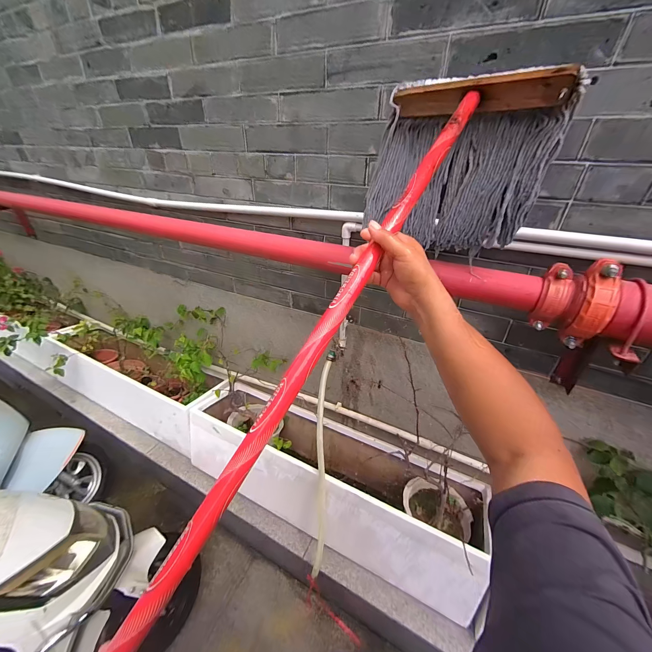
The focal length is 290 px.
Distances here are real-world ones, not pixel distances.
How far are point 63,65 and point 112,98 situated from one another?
242 mm

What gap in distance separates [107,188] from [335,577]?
71.68 inches

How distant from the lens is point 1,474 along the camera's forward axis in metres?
1.134

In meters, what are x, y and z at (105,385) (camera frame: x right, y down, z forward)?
(-1.207, 0.323, 1.581)

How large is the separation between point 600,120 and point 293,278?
0.853m

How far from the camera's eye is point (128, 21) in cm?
86.6

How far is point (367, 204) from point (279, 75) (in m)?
0.440

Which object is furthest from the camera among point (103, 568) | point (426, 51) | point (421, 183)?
point (103, 568)

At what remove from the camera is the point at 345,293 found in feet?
1.182

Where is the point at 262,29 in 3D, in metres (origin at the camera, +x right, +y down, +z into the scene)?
(-0.157, -0.731, 0.712)

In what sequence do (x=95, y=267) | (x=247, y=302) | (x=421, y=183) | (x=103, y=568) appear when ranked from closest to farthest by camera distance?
(x=421, y=183) < (x=103, y=568) < (x=247, y=302) < (x=95, y=267)

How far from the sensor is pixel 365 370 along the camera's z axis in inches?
42.38

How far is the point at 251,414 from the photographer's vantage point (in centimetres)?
133.8

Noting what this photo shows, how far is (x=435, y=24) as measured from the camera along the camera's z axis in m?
0.580

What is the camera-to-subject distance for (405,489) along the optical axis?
1051mm

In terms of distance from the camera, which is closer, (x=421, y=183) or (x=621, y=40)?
(x=421, y=183)

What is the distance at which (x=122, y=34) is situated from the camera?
2.942 ft

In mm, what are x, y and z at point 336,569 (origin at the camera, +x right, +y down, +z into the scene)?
(36, 860, 1022)

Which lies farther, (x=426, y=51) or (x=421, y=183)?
(x=426, y=51)

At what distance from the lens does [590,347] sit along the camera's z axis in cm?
68.0

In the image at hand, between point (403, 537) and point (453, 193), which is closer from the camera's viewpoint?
point (453, 193)

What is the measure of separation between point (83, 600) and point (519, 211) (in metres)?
1.354

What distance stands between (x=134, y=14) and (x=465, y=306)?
128.4 centimetres
